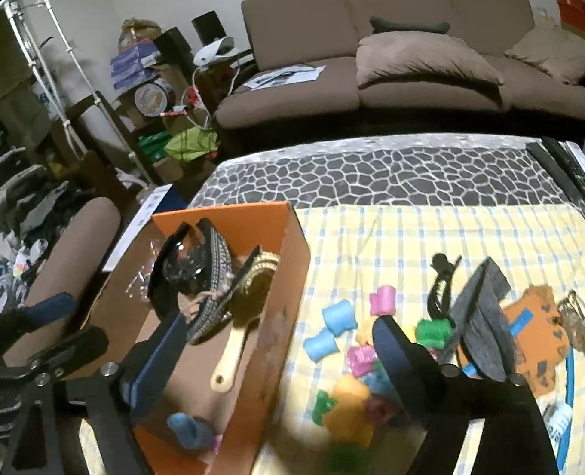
Can you measure pixel [211, 275] to the yellow checked cloth seen at [415, 236] (cm)? Roughly is fine.
~25 cm
What's the camera's distance to pixel [470, 59] (cm)? Roughly is fine.
I'd estimate 57 cm.
Is the distance from the camera to pixel [219, 45] greater than the distance to the yellow checked cloth seen at [415, 236]? Return a boolean.
True
Could you check which is nearer to the camera, pixel [124, 77] or pixel [328, 229]?
Pixel [328, 229] is closer to the camera.
How far from the camera would you say pixel [211, 275] is (cm)? Roughly is fine.
Looks like 28 cm.
